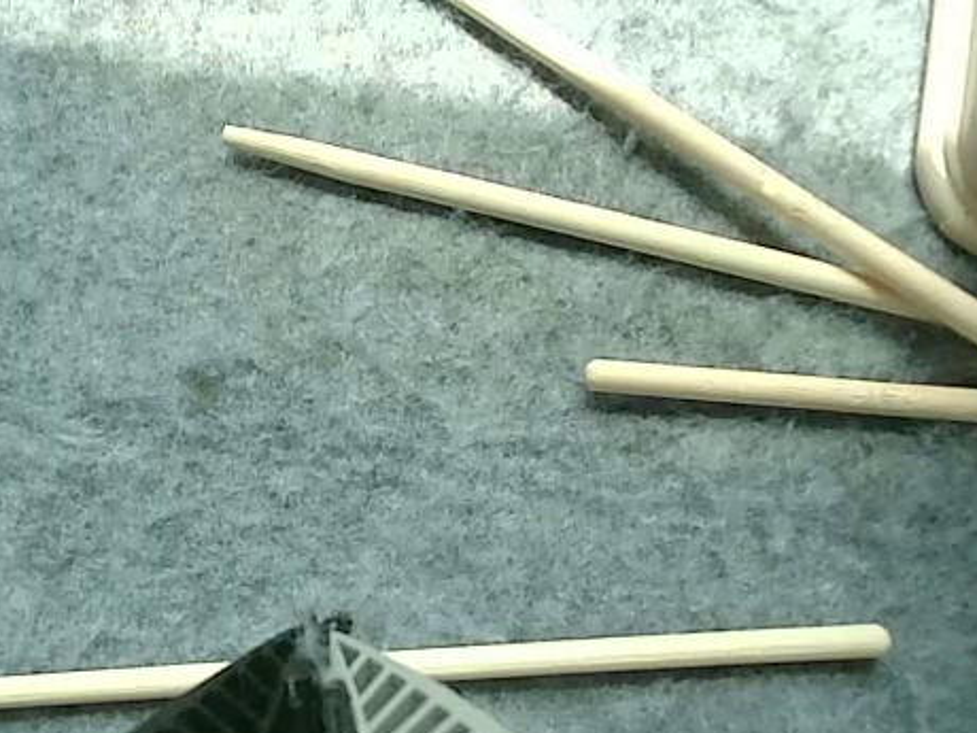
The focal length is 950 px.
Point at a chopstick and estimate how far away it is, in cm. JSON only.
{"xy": [449, 190], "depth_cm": 17.6}
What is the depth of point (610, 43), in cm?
18.2
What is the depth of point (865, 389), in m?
0.164
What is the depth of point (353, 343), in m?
0.176
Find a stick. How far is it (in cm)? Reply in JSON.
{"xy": [859, 638], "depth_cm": 15.9}
